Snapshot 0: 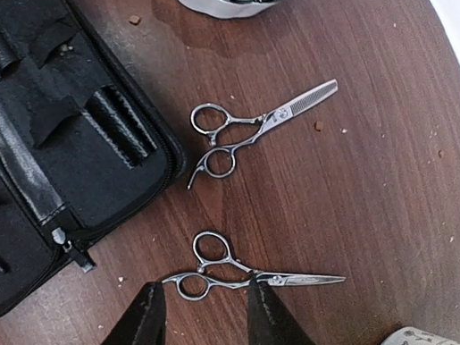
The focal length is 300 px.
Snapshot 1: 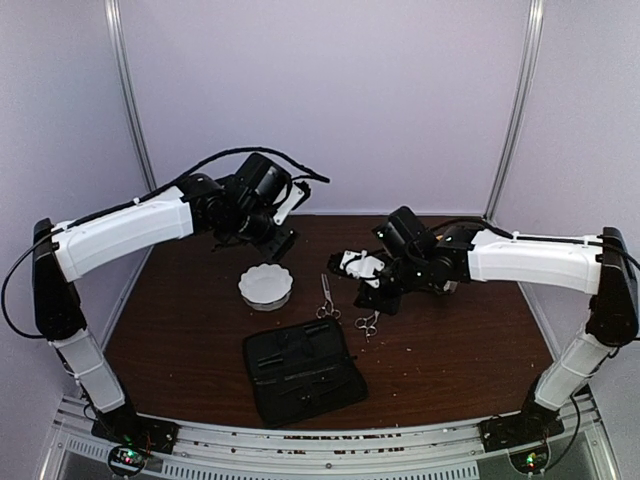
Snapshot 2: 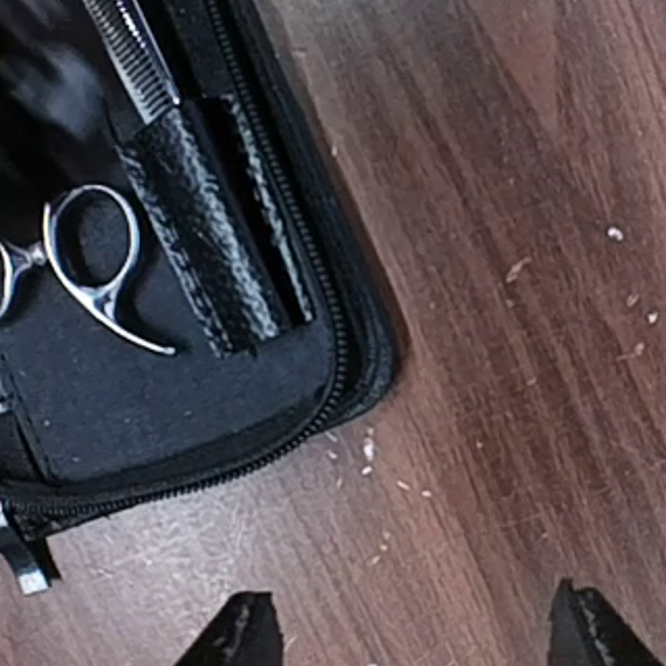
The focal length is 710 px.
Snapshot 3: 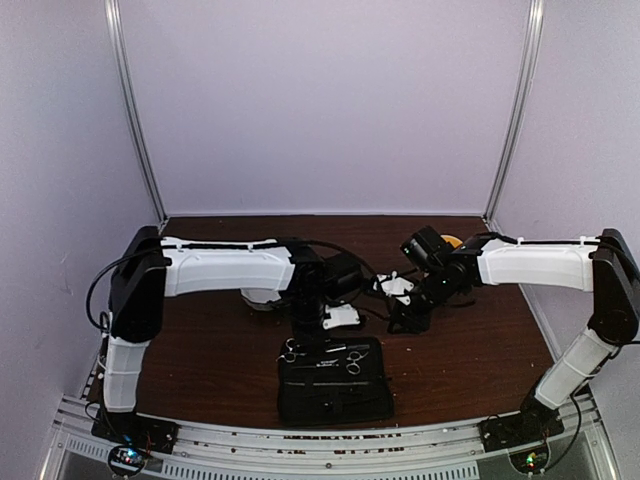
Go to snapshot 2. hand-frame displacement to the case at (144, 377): 6 centimeters to the left, 0 centimeters up, 6 centimeters forward
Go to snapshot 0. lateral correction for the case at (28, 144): left
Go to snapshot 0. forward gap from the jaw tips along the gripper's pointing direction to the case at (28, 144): 11 centimeters
